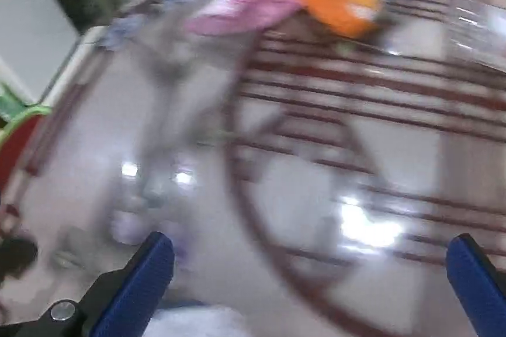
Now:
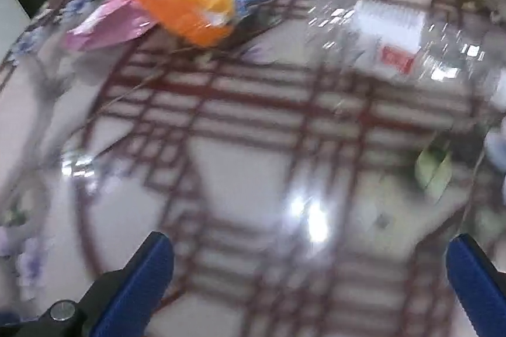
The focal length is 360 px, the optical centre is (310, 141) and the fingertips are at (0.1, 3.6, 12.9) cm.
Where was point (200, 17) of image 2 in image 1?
[349, 9]
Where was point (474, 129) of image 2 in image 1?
out of view
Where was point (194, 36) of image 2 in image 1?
[342, 26]
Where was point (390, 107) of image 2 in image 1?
out of view
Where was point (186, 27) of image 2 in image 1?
[338, 17]
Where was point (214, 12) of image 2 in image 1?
[358, 5]
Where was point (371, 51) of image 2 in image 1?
[503, 49]
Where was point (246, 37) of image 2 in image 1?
[375, 31]
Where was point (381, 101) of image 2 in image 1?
[503, 90]
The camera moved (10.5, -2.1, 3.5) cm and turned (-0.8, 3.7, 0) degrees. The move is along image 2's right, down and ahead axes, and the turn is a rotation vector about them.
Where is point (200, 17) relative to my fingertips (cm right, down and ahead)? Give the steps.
Match in image 1: (349, 9)
Lens distortion: too large to triangulate
Estimated depth: about 27.5 cm
Right of the camera: about -9.0 cm
Down from the camera: about -10.2 cm
Offset = (right, down, depth) - fingertips = (-9.0, -10.2, 27.5) - (0.1, 3.6, 12.9) = (-9.1, -13.8, 14.6) cm
Between the fingers? no
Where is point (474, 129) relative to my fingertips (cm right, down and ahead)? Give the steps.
Match in image 1: out of view, so can't triangulate
Estimated depth: about 25.9 cm
Right of the camera: about 12.8 cm
Down from the camera: about -0.9 cm
Offset = (right, down, depth) - fingertips = (12.8, -0.9, 25.9) - (0.1, 3.6, 12.9) = (12.7, -4.5, 13.0) cm
Between the fingers? no
